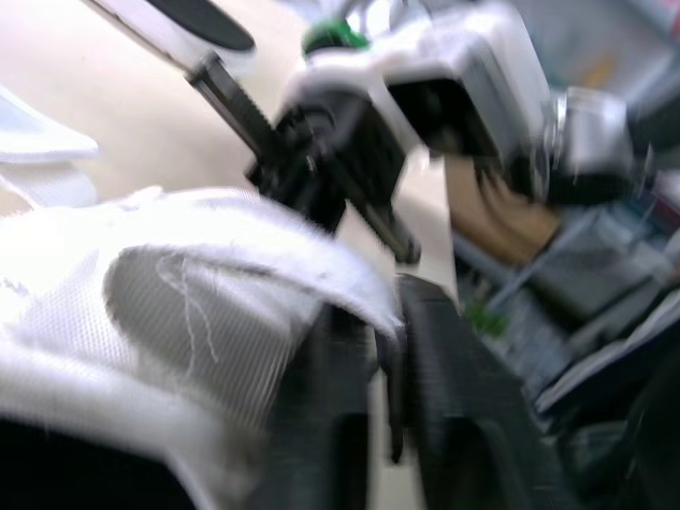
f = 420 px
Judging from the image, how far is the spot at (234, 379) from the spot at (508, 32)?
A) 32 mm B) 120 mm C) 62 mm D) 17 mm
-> B) 120 mm
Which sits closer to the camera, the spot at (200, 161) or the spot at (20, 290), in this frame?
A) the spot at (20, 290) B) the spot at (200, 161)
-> A) the spot at (20, 290)
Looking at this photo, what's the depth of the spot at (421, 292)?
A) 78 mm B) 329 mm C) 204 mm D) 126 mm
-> A) 78 mm
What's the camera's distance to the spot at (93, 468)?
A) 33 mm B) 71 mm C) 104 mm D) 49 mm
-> B) 71 mm
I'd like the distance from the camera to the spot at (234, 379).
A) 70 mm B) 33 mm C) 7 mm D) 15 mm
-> A) 70 mm
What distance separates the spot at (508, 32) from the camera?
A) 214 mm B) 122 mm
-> B) 122 mm
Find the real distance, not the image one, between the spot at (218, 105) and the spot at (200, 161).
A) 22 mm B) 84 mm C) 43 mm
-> B) 84 mm
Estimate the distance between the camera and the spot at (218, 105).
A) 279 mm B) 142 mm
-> B) 142 mm
